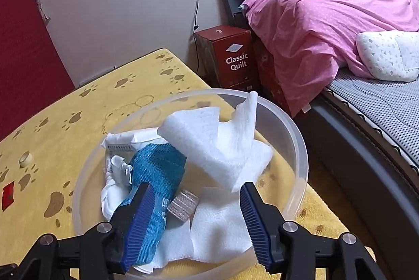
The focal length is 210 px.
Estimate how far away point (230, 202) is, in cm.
15.0
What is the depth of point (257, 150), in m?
0.175
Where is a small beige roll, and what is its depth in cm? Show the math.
Pixel: (184, 204)
Edge pixels: (172, 199), (194, 213)
Span in the image = √((194 - 172)² + (213 - 199)²) = 26 px
Actual span ≈ 1.9 cm
Depth = focal length × actual span / span in the image = 210 × 1.9 / 26 = 15.3 cm
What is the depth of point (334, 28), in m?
0.687
